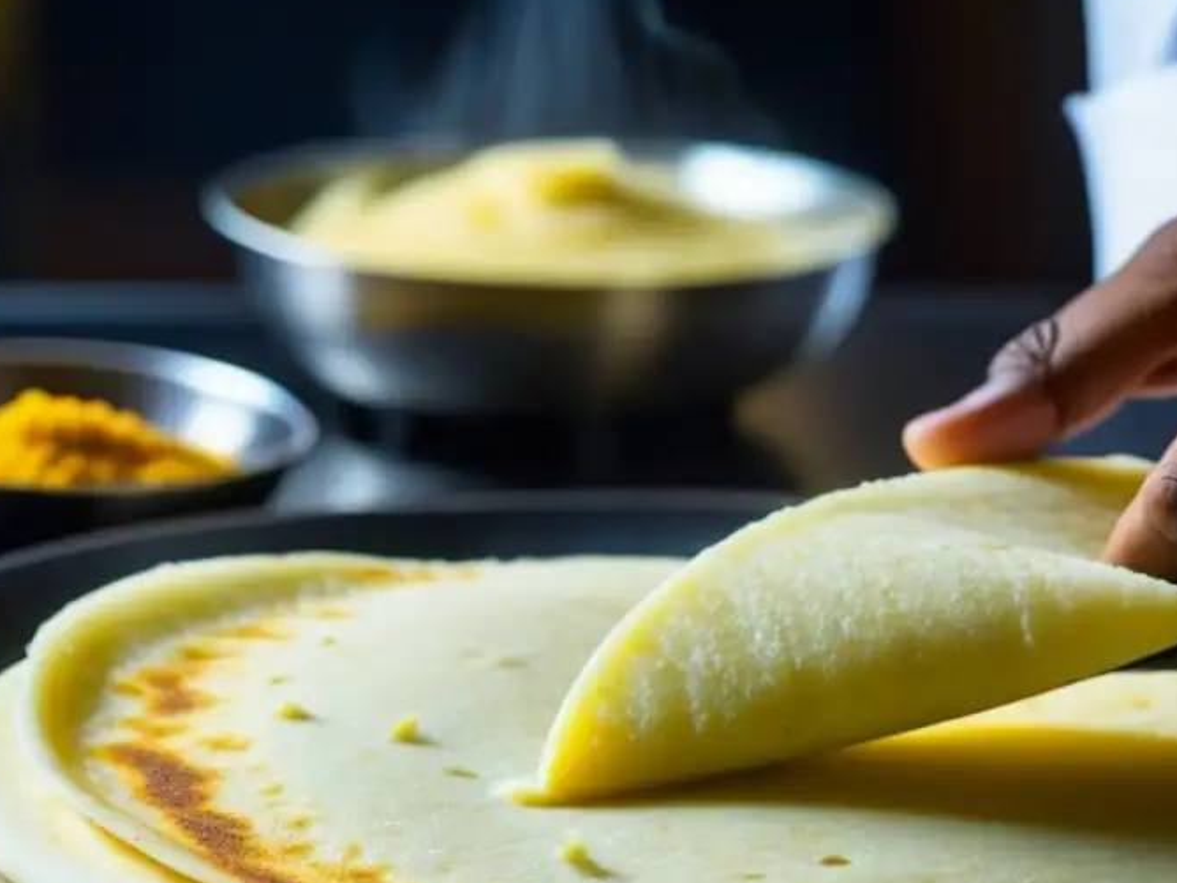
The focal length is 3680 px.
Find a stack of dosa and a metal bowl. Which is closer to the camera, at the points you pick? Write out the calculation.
Stack of dosa: at (844, 866), depth ≈ 61.0 cm
Metal bowl: at (554, 319), depth ≈ 95.3 cm
Comparison: 61.0 < 95.3
Closer: stack of dosa
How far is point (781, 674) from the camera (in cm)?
62.5
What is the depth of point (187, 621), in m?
0.716
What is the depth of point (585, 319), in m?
0.954
